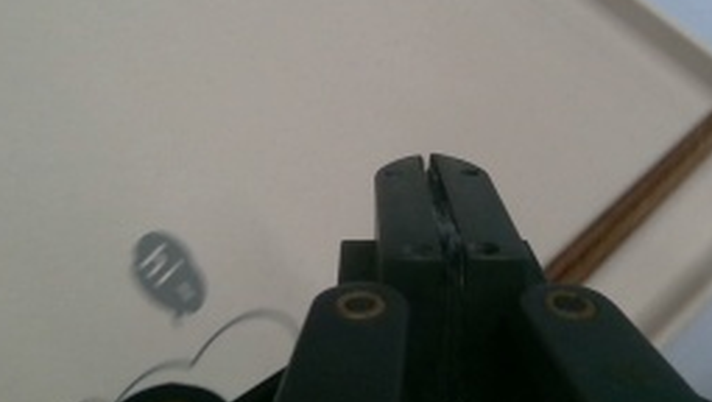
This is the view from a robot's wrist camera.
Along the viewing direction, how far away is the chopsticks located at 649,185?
19.2 centimetres
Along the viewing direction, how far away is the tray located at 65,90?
23.4 centimetres
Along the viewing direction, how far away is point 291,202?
20.5 centimetres
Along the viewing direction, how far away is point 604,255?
18.6 centimetres
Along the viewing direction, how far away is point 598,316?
6.9 centimetres
